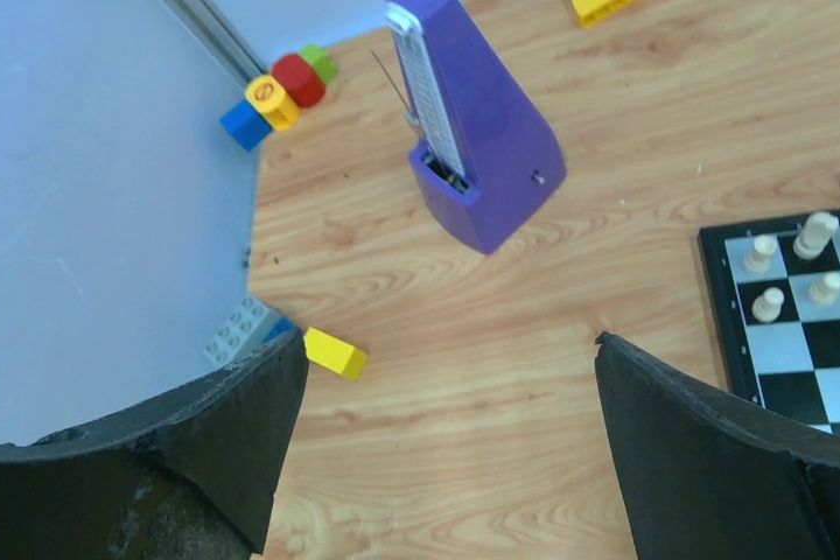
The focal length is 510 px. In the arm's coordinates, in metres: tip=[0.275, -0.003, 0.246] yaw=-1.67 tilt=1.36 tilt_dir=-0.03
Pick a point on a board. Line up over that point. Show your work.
Board: at (837, 366)
Going straight down, the gripper lands at: (561, 452)
Gap right in the image ≈ 0.173 m
Gap up in the image ≈ 0.040 m
Image right, in the arm's axes = (cos(yaw), sin(yaw)) = (cos(-1.67), sin(-1.67)) = (-0.099, -0.995)
Image up, in the arm's axes = (-sin(yaw), cos(yaw)) = (0.995, -0.099)
Move = gap right × image right + gap up × image up = 0.173 × (-0.099, -0.995) + 0.040 × (0.995, -0.099) = (0.023, -0.176) m
New position = tip + move = (0.275, -0.003) + (0.023, -0.176) = (0.298, -0.179) m
Distance to move = √(0.023² + (-0.176)²) = 0.177 m
Lined up before the move (within 0.02 m)? 0.177 ≥ 0.02, so no
